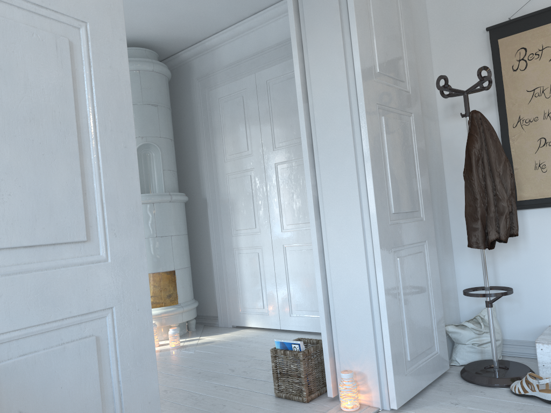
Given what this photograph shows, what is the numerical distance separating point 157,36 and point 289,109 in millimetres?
1500

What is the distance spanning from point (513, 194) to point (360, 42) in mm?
1139

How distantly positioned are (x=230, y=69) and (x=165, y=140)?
90 cm

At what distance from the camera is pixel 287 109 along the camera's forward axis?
408 cm

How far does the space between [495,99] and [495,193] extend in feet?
2.55

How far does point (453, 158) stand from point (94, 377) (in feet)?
8.80

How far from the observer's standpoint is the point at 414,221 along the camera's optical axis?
8.42 feet

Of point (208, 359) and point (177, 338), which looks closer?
point (208, 359)

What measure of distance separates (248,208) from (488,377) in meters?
2.54

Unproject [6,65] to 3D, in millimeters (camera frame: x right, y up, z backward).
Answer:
(-571, 318, -1014)

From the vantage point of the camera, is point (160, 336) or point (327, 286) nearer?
point (327, 286)

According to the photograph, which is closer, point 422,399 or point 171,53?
point 422,399

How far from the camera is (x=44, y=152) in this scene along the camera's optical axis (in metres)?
1.07

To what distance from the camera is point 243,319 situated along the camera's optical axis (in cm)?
453

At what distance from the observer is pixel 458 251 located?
10.3 ft

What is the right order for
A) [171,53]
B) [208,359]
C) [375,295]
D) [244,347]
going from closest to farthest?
[375,295] < [208,359] < [244,347] < [171,53]

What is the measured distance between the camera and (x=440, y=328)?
8.84 feet

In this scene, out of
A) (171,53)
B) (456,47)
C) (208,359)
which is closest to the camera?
(456,47)

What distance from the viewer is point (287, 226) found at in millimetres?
4143

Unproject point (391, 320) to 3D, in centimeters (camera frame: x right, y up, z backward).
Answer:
(55, -50, -227)

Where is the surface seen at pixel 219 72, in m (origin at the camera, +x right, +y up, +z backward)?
(-0.54, 1.37, -4.58)

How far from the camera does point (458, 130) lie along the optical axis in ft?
10.2

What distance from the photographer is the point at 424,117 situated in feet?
9.89
